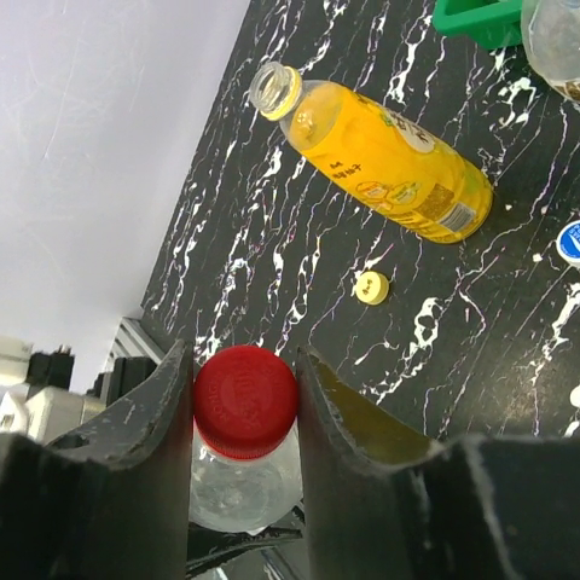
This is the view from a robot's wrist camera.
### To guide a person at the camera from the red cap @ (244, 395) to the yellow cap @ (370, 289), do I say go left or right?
right

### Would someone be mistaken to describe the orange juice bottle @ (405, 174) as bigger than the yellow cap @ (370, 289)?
no

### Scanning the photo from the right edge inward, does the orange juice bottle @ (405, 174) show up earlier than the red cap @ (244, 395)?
yes

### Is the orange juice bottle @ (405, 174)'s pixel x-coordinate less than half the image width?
no

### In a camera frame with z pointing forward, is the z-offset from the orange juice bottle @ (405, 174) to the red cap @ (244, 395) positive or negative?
negative

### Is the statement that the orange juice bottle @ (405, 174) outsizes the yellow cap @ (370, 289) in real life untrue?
no

